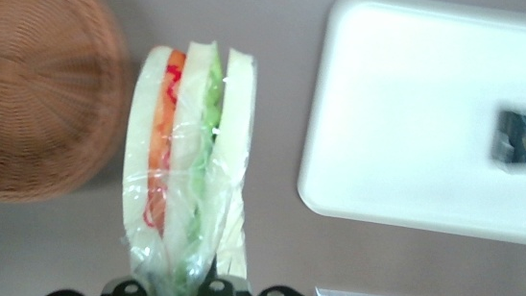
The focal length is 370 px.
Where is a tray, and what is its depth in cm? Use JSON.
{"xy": [402, 116], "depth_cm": 45.1}
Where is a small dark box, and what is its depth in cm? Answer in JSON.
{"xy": [517, 136], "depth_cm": 43.7}
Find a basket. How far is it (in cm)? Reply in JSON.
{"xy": [10, 62], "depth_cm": 43.3}
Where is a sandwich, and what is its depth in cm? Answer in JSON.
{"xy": [187, 163], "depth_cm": 14.3}
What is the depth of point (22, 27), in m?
0.42
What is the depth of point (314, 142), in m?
0.46
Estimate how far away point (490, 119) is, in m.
0.45
